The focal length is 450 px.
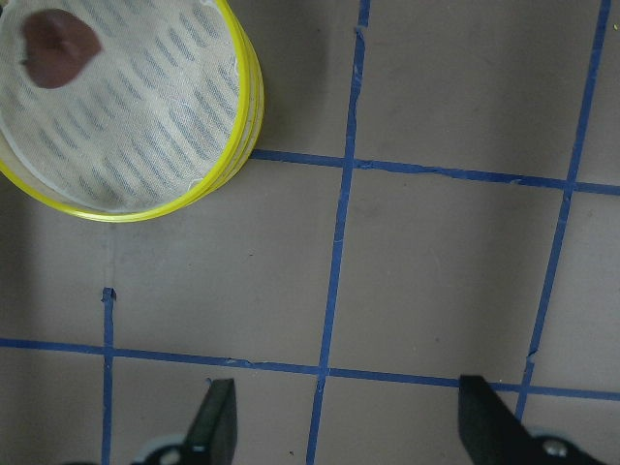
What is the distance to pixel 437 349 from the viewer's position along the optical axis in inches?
20.20

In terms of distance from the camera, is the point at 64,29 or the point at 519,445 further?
the point at 64,29

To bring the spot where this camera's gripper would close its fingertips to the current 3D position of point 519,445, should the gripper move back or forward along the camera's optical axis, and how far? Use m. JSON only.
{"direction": "back", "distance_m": 0.051}

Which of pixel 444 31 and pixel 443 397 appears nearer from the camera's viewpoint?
pixel 444 31

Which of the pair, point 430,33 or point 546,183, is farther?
point 546,183

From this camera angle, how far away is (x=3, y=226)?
48.2 cm

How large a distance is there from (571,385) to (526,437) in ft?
1.63

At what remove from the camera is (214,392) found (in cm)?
14.0

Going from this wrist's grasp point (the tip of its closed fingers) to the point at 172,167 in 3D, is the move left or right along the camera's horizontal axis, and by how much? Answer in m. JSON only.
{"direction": "left", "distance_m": 0.131}

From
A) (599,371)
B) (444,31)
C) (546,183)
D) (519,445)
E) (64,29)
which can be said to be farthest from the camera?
(599,371)

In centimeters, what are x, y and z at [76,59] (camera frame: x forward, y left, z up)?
(36.7, 19.3, 14.2)

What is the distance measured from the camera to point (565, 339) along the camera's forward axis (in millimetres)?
512

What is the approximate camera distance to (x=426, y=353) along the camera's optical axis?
51.4cm

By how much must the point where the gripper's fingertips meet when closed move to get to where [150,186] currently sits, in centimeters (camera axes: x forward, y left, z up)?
(22.8, 15.1, 9.7)

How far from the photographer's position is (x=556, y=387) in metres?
0.52

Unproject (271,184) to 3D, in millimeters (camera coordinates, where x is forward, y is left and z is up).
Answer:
(475, 42, 51)

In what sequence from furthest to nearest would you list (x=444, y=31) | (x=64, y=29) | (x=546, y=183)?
(x=546, y=183) > (x=444, y=31) > (x=64, y=29)

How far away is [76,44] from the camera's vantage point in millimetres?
364

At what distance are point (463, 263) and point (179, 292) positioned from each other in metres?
0.31

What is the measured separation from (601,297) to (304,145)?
1.215 feet

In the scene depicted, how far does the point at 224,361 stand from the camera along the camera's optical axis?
0.52m

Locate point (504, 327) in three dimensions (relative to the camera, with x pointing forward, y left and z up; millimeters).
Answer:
(509, -217, -108)

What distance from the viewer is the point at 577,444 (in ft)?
1.76

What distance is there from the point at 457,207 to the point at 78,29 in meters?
0.39

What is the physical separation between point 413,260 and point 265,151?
0.645 feet

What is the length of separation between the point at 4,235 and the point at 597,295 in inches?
25.77

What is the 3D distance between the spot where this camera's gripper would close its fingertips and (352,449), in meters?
0.43
